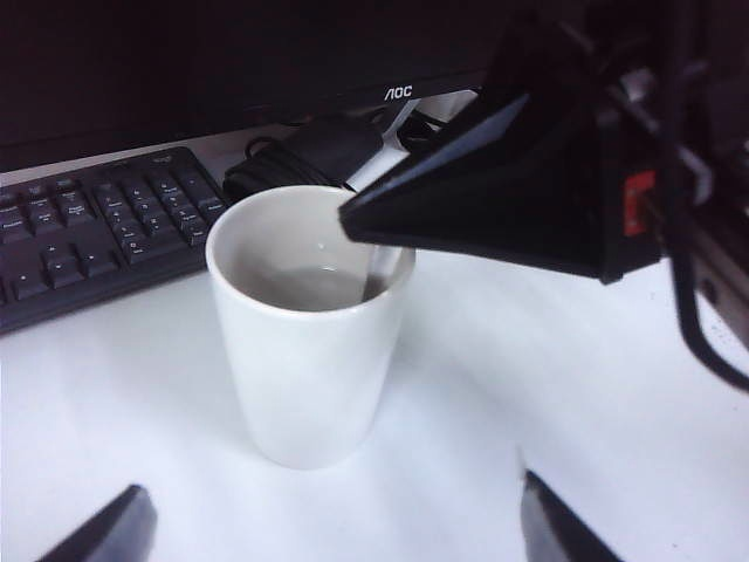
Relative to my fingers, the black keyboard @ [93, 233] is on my left.
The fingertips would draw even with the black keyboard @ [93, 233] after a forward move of 24.2 centimetres.
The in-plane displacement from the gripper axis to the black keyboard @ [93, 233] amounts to 17.6 centimetres left and 5.6 centimetres down.
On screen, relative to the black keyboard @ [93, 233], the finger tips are lower.
